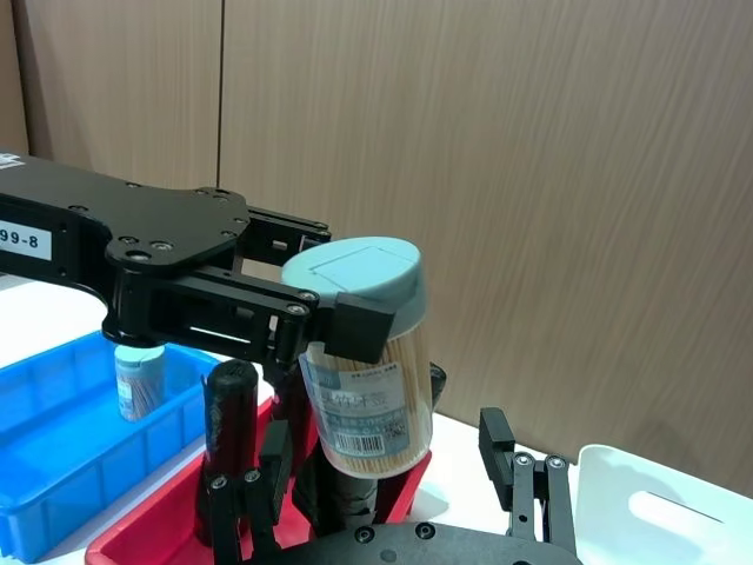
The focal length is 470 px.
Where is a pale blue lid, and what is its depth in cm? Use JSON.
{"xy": [378, 270], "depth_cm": 14.7}
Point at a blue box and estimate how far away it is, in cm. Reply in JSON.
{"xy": [66, 487], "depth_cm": 35.9}
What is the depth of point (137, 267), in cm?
11.2
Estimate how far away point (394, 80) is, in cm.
53.4
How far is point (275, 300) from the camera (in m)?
0.121
